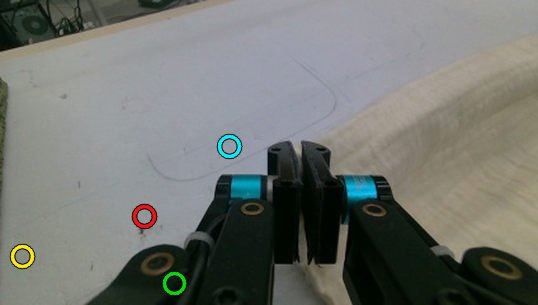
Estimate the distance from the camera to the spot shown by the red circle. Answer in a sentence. The z-distance from the camera to the spot shown by the red circle is 153 mm.
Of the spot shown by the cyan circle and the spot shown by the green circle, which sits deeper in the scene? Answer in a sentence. Of the spot shown by the cyan circle and the spot shown by the green circle, the more remote from the camera is the spot shown by the cyan circle.
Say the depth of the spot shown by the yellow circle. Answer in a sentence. From the viewpoint of this photo, the spot shown by the yellow circle is 140 mm away.
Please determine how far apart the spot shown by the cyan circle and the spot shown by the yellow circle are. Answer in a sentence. Measured point to point, the spot shown by the cyan circle and the spot shown by the yellow circle are 123 mm apart.
